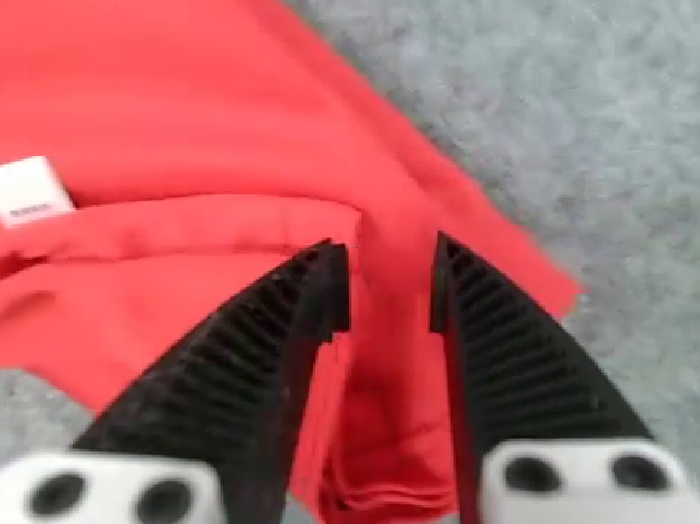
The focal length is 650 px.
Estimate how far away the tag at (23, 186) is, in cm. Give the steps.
Physical size ≈ 1.5 cm
Edge pixels: (17, 161), (33, 219)
Size in pixels = √((33 − 17)² + (219 − 161)²) = 60 px
Depth = focal length × physical size / size in pixels = 650 × 1.5 / 60 = 16.2 cm
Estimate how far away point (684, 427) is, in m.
0.216
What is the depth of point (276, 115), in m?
0.152
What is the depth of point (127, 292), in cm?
16.1
